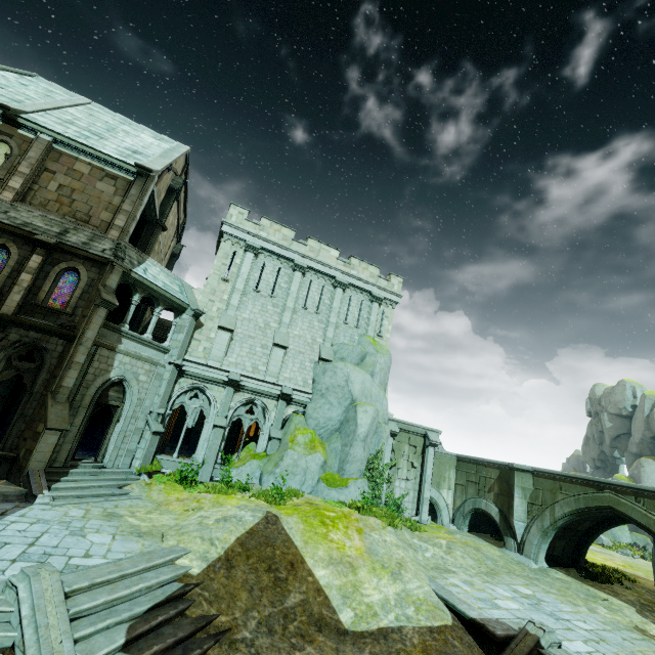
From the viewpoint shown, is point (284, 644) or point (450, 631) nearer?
point (284, 644)

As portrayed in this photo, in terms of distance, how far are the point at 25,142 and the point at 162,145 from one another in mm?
7312

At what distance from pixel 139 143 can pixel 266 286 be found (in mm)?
11086

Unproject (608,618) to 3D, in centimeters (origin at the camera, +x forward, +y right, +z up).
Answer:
(1216, 1043, -1081)

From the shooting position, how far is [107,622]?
21.2 feet

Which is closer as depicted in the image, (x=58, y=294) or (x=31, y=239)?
(x=31, y=239)

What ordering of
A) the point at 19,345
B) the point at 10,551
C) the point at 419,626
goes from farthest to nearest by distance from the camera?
the point at 19,345 → the point at 419,626 → the point at 10,551

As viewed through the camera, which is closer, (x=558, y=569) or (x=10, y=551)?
(x=10, y=551)

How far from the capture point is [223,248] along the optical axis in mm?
20953

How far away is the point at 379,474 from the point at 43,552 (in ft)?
49.4

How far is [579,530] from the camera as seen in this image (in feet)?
60.7

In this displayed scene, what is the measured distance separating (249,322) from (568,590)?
2055cm

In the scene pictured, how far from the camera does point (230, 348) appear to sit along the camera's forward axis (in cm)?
1944

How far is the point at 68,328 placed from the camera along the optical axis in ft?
44.4

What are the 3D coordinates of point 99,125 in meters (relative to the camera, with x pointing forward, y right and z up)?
(18.83, -13.09, 11.62)

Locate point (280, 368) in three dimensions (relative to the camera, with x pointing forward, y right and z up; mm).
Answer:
(19984, -2842, -2529)

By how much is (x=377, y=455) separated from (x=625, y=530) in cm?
3482

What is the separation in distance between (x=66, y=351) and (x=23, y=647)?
34.1ft

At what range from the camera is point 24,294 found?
42.7ft

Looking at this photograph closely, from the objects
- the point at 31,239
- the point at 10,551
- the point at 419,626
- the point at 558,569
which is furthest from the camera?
the point at 558,569

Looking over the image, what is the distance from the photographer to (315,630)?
8734mm

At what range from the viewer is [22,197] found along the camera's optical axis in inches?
583

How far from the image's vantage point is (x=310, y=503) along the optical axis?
50.1ft
